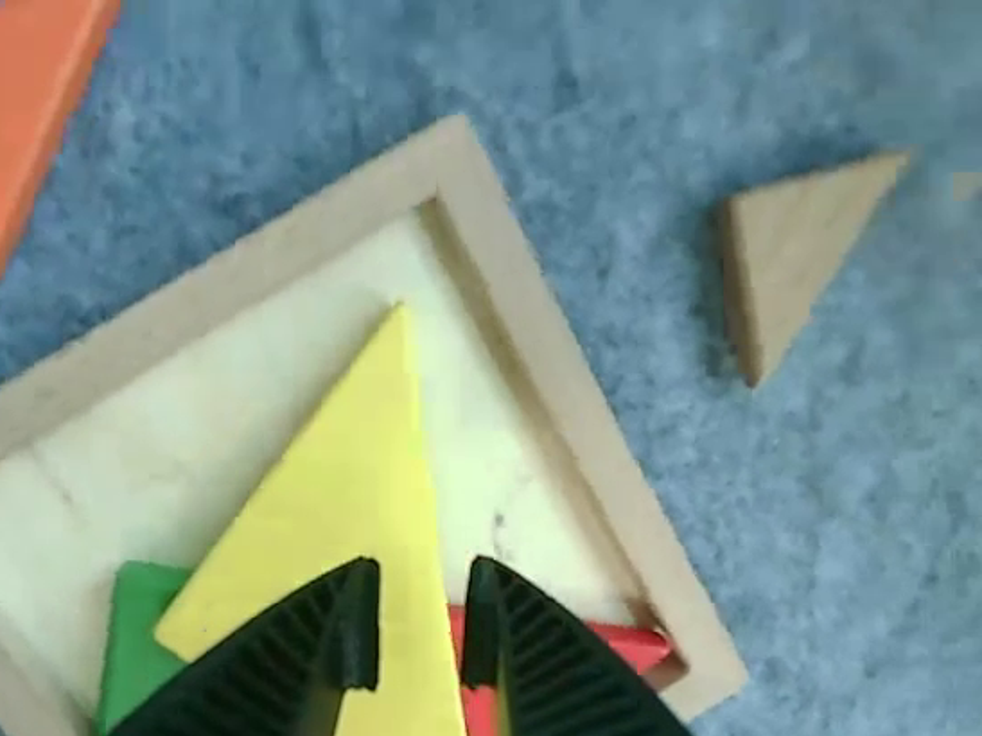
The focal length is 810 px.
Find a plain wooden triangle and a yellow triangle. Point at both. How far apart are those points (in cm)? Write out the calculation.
Plain wooden triangle: pixel (785, 243), depth ~ 13.8 cm
Yellow triangle: pixel (356, 503), depth ~ 13.5 cm
Difference in the image plane ~ 8.5 cm
Depth difference = 13.8 - 13.5 = 0.3 cm
Distance = sqrt(difference in the image plane**2 + depth difference**2) = sqrt(8.5**2 + 0.3**2) = 8.5 cm
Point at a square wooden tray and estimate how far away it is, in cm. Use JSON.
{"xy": [532, 341], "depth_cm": 13.6}
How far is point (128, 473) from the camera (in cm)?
13.8
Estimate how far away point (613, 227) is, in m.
0.142
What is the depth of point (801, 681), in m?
0.166
